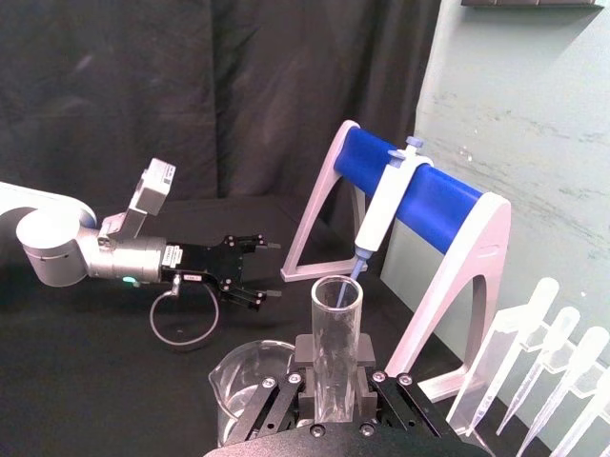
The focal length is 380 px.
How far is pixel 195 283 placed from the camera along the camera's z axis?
1.543 ft

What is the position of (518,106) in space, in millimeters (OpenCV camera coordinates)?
(408, -235, 708)

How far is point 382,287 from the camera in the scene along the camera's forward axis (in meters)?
0.668

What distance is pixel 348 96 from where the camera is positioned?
2.869 feet

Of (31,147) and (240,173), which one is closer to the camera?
(31,147)

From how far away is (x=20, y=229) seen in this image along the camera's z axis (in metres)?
0.399

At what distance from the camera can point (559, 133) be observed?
25.47 inches

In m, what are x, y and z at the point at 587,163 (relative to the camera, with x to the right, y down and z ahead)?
(0.468, -0.109, 0.615)

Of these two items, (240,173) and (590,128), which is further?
(240,173)

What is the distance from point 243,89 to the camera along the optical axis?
802 millimetres

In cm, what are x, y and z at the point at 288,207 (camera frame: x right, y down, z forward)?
(-3.9, -5.4, 90.8)

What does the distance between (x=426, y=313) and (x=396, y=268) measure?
75.9cm

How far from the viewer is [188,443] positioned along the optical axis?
0.384 metres

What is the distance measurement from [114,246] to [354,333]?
1.234ft

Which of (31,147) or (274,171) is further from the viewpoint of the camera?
(274,171)

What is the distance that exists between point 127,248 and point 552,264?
2.323 feet

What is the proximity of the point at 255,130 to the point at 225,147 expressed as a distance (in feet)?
0.258

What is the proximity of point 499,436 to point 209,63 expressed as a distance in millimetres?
778

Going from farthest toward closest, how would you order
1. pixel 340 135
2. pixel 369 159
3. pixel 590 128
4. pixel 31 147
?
pixel 31 147 → pixel 590 128 → pixel 340 135 → pixel 369 159

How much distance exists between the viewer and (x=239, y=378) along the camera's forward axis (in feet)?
1.163

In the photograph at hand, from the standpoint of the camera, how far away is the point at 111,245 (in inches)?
16.63

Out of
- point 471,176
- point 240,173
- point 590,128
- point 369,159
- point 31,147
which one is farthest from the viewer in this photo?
point 240,173

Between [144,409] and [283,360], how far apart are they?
0.176 metres
